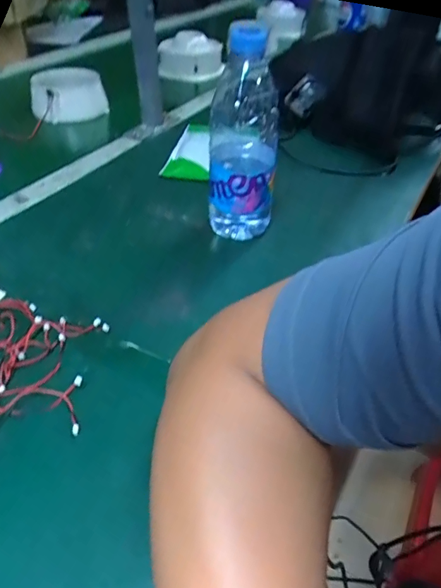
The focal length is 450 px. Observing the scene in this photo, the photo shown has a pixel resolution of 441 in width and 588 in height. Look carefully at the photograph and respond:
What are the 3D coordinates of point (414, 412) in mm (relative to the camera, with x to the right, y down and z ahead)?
(84, 51, 195)

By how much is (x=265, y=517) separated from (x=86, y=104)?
0.739m

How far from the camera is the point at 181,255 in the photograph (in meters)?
0.479

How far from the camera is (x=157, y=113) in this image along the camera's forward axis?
69.5cm

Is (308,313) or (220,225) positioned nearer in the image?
(308,313)

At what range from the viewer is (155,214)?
1.718ft

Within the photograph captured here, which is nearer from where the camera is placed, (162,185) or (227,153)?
(227,153)

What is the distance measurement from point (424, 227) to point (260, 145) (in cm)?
27.3

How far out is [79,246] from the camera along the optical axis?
18.69 inches

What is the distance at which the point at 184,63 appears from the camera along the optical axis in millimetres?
921

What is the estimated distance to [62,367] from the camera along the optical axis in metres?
0.355

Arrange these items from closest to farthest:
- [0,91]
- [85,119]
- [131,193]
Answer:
[131,193] → [85,119] → [0,91]

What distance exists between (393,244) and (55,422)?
0.829 feet

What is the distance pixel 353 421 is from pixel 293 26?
3.594ft

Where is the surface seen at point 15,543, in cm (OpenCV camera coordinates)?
(-11.9, 14.4, 25.9)

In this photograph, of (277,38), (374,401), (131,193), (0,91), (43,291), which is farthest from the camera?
(277,38)

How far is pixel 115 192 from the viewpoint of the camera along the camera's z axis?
1.790ft

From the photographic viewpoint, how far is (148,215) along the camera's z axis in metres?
0.522

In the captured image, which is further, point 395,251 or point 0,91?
point 0,91

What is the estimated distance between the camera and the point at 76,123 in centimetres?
74.2

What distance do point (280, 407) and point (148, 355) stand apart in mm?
165

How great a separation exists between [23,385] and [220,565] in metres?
0.218

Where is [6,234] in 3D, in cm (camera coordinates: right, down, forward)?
(-23.6, -6.6, 49.2)
